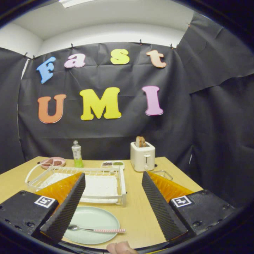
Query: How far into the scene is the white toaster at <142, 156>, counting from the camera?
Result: 0.612 metres.
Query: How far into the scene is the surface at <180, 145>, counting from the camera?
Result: 0.988 metres.
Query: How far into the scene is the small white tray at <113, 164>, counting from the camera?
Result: 0.726 metres.
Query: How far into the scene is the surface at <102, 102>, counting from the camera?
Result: 0.916 metres.
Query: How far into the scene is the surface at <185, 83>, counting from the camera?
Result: 0.969 metres.
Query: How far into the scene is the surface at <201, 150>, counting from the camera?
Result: 0.821 metres.
